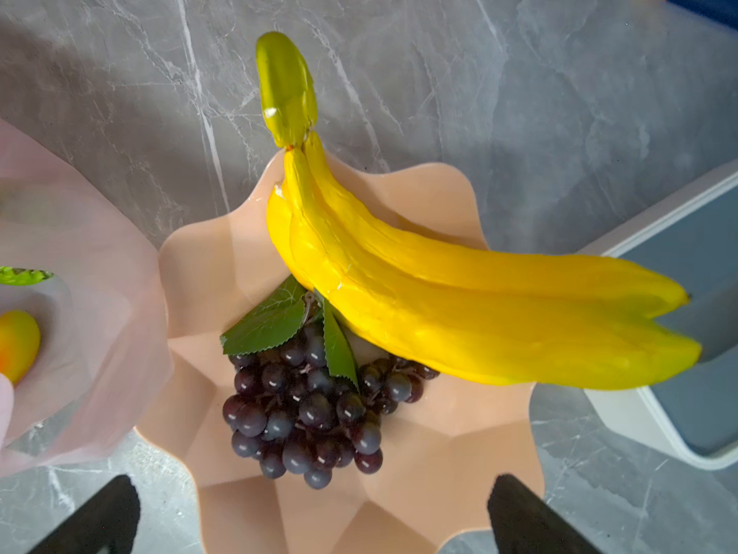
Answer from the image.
Measured from the fingertips, the yellow fruit at <3, 345> is 0.294 m away.
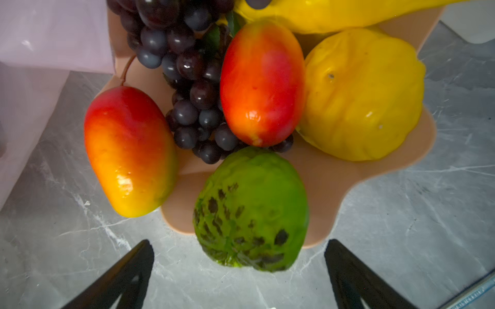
Measured from the fingertips, the heaped beige plate at <343, 176> is 0.095 m away.
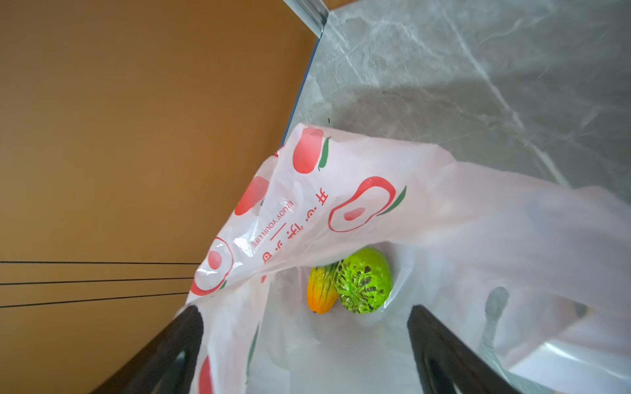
Measured from the fingertips, the green bumpy fruit at <362, 275> is 0.160 m away.
